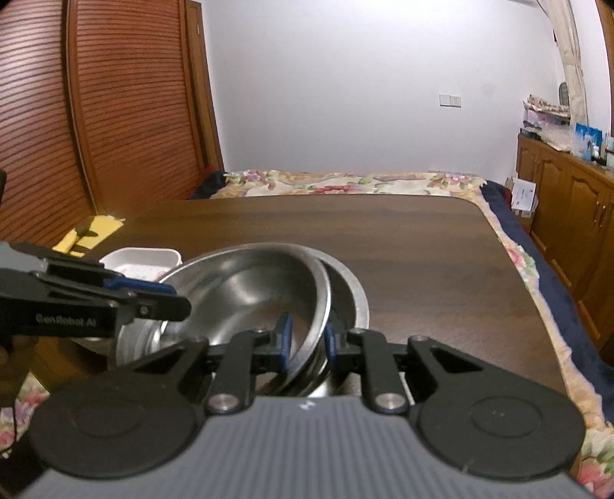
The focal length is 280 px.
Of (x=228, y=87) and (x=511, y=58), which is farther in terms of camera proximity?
(x=228, y=87)

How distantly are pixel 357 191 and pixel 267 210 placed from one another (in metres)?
0.88

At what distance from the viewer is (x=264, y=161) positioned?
7.522 ft

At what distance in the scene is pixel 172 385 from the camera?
0.198ft

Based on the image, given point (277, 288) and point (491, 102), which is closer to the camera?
point (277, 288)

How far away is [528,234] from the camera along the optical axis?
4.889ft

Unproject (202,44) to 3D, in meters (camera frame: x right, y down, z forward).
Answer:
(-0.905, -1.759, 1.788)

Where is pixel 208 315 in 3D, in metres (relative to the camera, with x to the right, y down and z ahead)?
(-0.069, 0.043, 0.182)

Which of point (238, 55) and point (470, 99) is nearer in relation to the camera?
point (470, 99)

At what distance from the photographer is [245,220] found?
16.52 inches

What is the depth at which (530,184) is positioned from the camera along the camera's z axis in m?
1.44

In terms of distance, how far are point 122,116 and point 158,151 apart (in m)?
0.26

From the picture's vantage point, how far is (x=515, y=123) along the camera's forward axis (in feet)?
5.08

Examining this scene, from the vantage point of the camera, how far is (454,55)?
4.773ft

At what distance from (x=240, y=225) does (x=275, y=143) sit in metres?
1.98

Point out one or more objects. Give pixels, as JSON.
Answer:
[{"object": "larger bowl", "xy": [352, 296]}]

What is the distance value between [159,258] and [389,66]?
204.7 cm

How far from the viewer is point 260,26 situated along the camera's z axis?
1.67 meters
